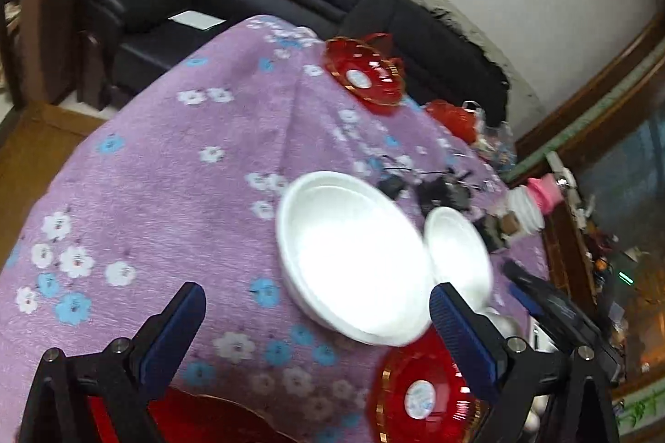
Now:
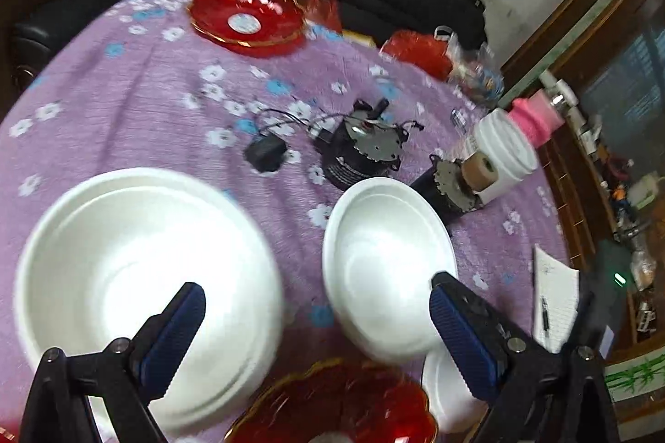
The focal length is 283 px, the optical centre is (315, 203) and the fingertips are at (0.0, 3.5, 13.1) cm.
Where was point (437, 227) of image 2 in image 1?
[481, 251]
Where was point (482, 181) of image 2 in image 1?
[512, 229]
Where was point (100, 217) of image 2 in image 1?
[316, 201]
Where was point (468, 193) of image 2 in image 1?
[500, 236]
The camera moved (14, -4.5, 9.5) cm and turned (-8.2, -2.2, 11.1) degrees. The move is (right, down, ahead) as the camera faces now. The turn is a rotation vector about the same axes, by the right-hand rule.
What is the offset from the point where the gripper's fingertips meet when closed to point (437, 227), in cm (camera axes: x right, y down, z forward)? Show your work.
Same point in image 1: (481, 251)
Lens distortion: too large to triangulate
Estimated depth ≈ 21.9 cm
Right of the camera ≈ 10.1 cm
Down from the camera ≈ 2.1 cm
Offset = (right, down, depth) - fingertips = (10.1, 2.1, 21.9) - (0.0, 3.5, 13.1) = (10.1, -1.4, 8.8) cm
Would the fingertips close on that exact spot? no
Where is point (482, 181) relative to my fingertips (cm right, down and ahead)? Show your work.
Same point in image 1: (512, 229)
Lens distortion: too large to triangulate
Estimated depth ≈ 21.9 cm
Right of the camera ≈ 14.8 cm
Down from the camera ≈ -1.9 cm
Offset = (right, down, depth) - fingertips = (14.8, -1.9, 21.9) - (0.0, 3.5, 13.1) = (14.8, -5.4, 8.8) cm
Would the fingertips close on that exact spot? no
